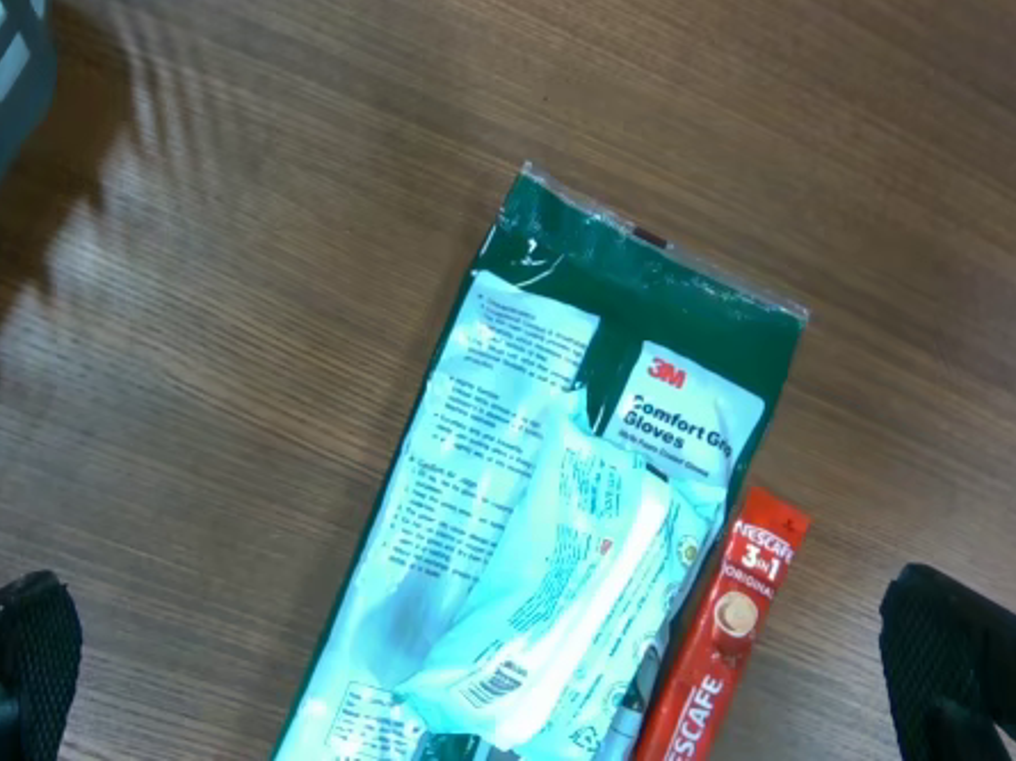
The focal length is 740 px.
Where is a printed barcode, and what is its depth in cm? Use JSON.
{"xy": [503, 682], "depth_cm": 24.0}
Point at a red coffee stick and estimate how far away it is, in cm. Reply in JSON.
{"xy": [765, 533], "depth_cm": 30.3}
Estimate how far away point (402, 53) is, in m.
0.310
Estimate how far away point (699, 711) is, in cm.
28.5
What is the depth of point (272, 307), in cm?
28.6
